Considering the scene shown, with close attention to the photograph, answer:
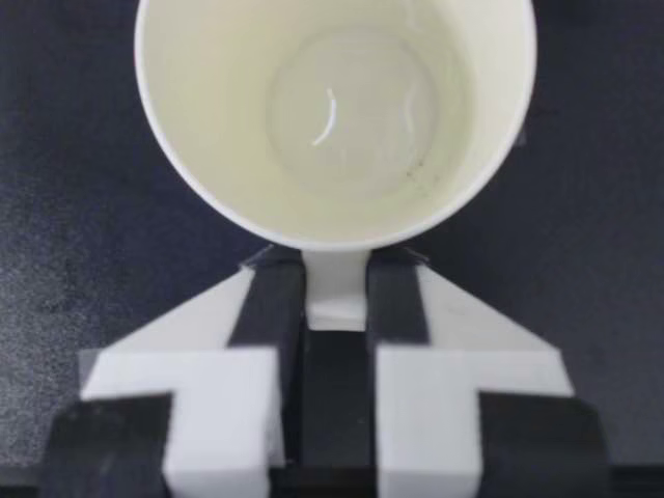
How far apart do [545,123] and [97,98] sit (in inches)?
5.77

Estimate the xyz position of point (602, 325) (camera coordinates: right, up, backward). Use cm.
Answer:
(8.8, -2.2, -21.3)

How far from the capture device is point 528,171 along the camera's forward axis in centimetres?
21.2

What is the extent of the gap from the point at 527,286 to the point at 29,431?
0.175 metres

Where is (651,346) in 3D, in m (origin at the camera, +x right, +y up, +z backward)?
(0.104, -0.028, -0.213)

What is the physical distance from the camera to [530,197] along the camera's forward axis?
0.212 meters

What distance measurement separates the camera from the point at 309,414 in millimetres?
222

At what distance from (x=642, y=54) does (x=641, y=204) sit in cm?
4.7

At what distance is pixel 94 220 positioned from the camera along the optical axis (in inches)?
8.73

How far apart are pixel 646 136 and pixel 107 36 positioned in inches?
6.98

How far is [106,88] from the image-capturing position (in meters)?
0.219

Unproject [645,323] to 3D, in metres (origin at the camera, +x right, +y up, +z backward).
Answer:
(0.102, -0.021, -0.212)

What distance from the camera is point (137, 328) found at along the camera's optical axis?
0.733ft

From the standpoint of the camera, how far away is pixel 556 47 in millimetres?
209

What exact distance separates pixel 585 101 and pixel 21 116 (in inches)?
7.28

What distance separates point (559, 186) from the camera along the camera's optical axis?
211 mm

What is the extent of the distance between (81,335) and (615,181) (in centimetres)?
18.3

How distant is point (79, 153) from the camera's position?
221mm
